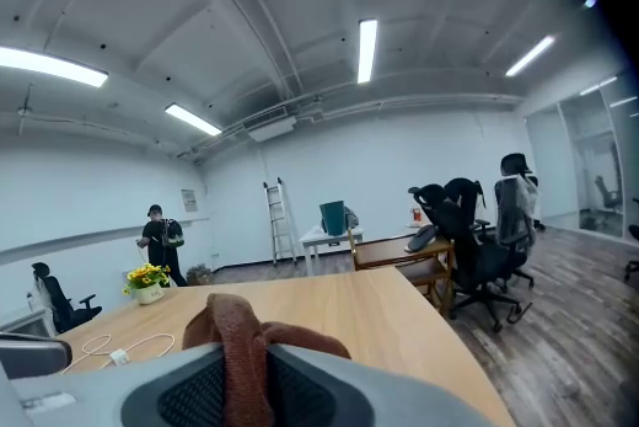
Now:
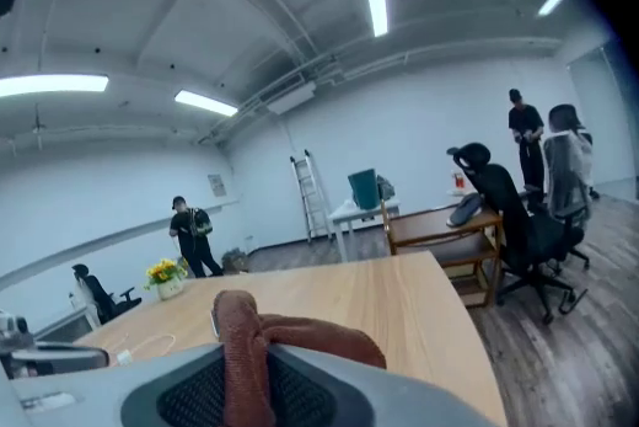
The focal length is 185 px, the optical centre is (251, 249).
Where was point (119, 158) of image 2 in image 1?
[97, 158]
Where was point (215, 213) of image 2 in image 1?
[185, 227]
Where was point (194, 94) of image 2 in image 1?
[184, 109]
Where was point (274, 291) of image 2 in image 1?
[262, 298]
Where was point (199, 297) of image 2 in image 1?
[184, 303]
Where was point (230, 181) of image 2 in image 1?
[202, 198]
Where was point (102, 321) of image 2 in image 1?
[60, 327]
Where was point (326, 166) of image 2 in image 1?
[295, 195]
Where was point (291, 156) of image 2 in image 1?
[265, 182]
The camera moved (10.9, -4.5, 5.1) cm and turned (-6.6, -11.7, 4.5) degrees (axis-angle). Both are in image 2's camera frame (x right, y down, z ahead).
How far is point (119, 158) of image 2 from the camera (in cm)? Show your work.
Same point in image 1: (97, 158)
Lens distortion: too large to triangulate
Depth ≈ 255.8 cm
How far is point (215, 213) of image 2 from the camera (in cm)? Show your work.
Same point in image 1: (185, 227)
Lens distortion: small
Corrected for the turn = (185, 227) rotated by (6.6, 11.7, -4.5) degrees = (222, 210)
Shift in x = 222 - 215 = 7 px, too small to triangulate
Depth ≈ 410.5 cm
